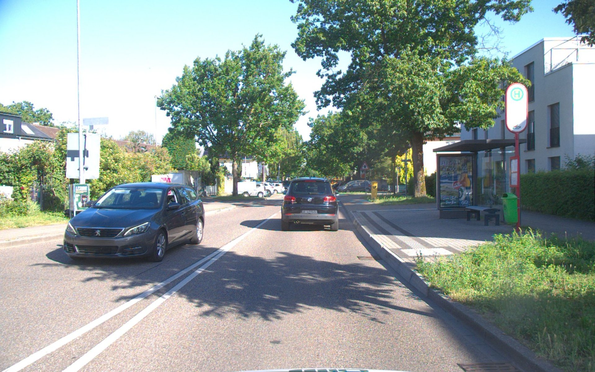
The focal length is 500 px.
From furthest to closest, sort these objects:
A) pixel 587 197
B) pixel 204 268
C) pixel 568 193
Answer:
pixel 568 193 > pixel 587 197 > pixel 204 268

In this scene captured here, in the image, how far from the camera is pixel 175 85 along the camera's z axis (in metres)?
40.2

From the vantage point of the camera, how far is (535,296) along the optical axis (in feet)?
19.1

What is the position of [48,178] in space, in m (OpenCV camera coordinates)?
(-11.01, -0.19, 21.73)

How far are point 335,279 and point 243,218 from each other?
12.8 meters

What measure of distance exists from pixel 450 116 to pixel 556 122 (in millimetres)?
7093

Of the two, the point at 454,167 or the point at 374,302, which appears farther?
the point at 454,167

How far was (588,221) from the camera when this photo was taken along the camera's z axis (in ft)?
49.1

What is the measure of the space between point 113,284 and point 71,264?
2225mm

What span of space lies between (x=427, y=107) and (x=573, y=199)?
10.2 metres

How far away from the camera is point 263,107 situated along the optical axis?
4294 centimetres

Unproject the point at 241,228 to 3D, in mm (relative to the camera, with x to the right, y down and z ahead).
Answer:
(-2005, 1436, 16591)

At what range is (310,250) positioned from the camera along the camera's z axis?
11508mm

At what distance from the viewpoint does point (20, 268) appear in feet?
28.9

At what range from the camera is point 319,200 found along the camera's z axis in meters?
15.1

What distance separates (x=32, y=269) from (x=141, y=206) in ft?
7.64

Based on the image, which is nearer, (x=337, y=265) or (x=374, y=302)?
(x=374, y=302)

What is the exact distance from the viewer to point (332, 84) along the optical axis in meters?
33.3

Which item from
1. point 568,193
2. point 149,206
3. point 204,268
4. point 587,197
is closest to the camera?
point 204,268

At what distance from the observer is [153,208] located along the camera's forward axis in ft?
33.8

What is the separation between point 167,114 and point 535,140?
2842 centimetres

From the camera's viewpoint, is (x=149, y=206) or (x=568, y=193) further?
(x=568, y=193)

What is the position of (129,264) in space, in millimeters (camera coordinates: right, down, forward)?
(-3182, 1433, 9227)
